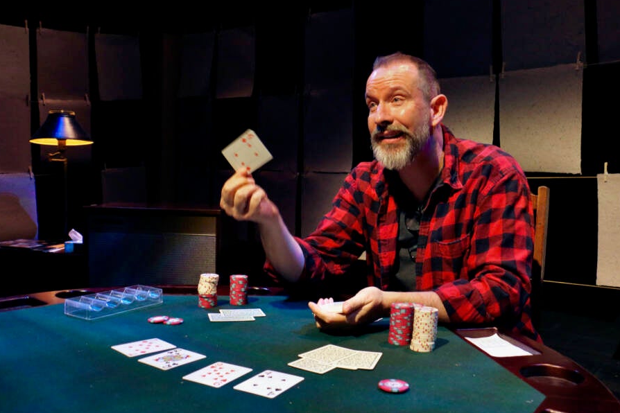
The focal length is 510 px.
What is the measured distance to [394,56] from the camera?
1.96 meters

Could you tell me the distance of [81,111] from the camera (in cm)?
445

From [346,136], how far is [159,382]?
123 inches

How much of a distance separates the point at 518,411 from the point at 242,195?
971mm

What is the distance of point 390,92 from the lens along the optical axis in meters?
1.94

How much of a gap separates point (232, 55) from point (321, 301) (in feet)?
11.7

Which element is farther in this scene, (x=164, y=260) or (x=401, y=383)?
(x=164, y=260)

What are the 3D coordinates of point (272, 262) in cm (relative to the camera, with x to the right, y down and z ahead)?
(-14, 20, 186)

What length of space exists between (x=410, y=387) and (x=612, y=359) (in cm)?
269

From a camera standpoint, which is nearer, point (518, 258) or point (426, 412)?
point (426, 412)

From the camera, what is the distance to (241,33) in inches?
180

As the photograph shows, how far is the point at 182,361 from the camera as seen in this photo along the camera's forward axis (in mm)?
1221

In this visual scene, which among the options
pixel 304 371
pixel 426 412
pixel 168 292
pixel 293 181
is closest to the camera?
pixel 426 412

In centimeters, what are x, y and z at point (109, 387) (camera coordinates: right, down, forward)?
(-42, 38, 107)

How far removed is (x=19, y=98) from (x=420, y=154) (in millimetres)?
3602

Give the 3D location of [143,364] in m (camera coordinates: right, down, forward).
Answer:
(-0.40, 0.38, 1.21)

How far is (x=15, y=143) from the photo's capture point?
4146 millimetres

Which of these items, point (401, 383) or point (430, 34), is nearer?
point (401, 383)

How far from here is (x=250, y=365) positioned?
121 cm

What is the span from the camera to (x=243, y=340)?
1404 mm

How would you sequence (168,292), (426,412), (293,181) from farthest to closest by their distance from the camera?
(293,181) > (168,292) > (426,412)

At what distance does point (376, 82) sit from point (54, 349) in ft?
4.61

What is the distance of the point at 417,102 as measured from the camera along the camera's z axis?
6.41 feet
